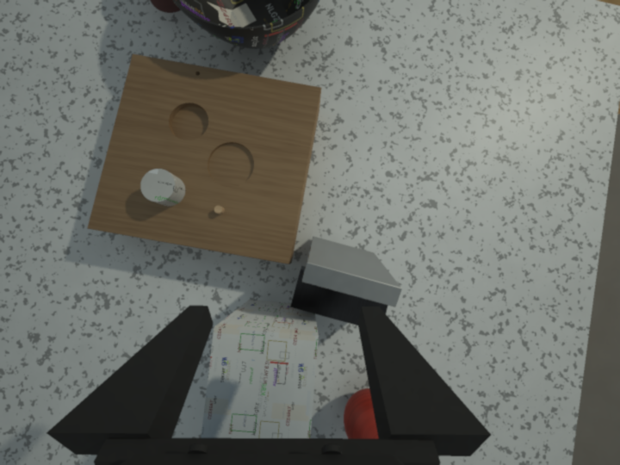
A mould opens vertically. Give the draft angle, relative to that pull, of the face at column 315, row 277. Approx. 74 deg
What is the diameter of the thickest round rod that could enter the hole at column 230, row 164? Approx. 4.7 centimetres
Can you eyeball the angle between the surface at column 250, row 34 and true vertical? Approx. 14 deg
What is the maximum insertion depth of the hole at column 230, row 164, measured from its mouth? Approx. 0.4 centimetres
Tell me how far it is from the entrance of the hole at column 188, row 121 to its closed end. Approx. 0.7 centimetres
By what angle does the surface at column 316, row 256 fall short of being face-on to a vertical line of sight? Approx. 74 deg
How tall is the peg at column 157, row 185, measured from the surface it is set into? Approx. 2.1 centimetres
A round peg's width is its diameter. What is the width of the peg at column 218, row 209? Approx. 0.8 centimetres
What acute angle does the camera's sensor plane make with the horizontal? Approx. 5 deg
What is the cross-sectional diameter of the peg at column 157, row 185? Approx. 3.1 centimetres
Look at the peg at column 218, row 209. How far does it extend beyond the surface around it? Approx. 0.7 centimetres
